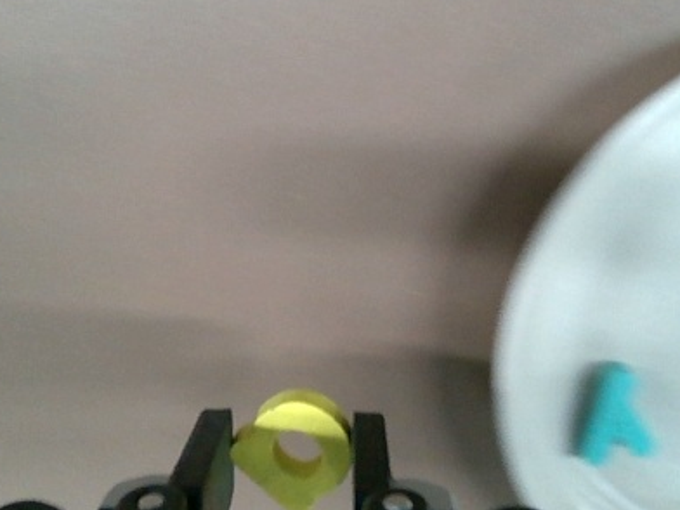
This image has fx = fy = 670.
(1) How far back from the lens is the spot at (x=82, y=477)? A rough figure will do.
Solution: 24 centimetres
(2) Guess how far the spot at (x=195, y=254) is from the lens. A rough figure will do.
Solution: 22 centimetres
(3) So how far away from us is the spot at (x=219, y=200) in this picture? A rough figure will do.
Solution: 21 centimetres
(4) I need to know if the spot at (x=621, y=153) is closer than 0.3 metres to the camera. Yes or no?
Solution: yes
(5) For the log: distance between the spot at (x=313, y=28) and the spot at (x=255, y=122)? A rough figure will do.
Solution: 3 centimetres
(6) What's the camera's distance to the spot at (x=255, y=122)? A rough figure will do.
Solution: 20 centimetres
